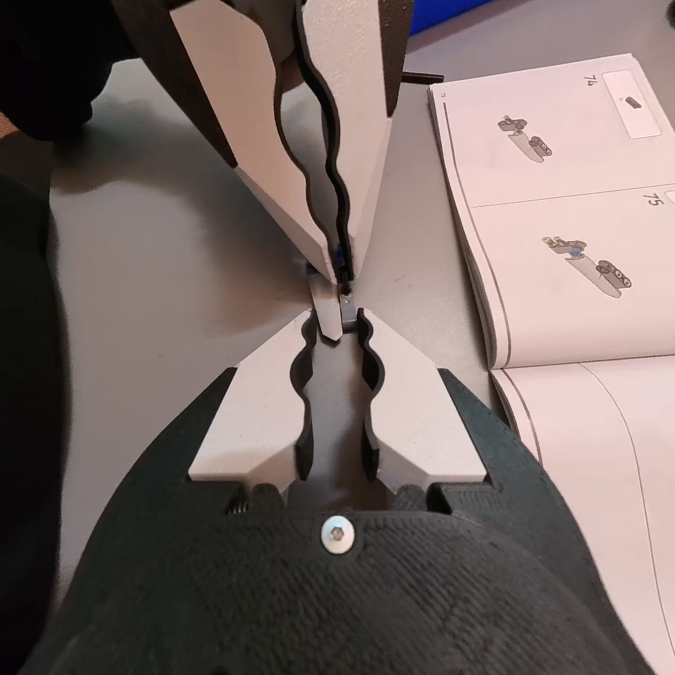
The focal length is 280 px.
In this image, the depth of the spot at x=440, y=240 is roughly 163 mm.
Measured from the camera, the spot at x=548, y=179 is 162 mm away.
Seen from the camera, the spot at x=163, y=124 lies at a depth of 217 mm.
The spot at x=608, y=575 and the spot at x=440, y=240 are 163 mm apart.
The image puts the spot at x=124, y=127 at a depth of 222 mm.
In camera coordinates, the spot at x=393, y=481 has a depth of 72 mm.
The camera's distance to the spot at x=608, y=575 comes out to 109 mm.
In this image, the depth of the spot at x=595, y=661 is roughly 38 mm.
